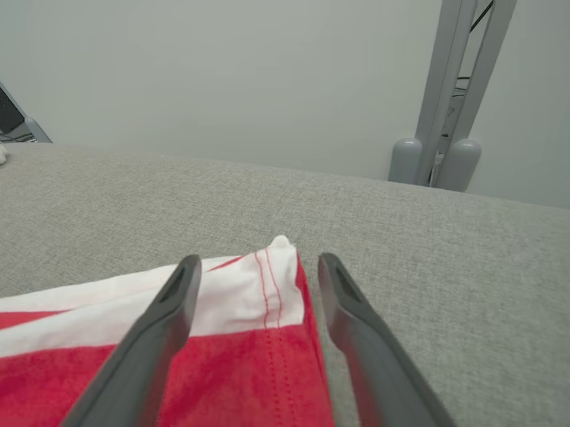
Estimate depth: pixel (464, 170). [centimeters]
45.0
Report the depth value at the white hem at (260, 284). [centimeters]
11.1
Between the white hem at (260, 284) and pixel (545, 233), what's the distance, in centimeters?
15.2
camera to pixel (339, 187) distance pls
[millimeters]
207
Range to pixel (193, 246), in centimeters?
16.8
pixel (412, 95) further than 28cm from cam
Yes.
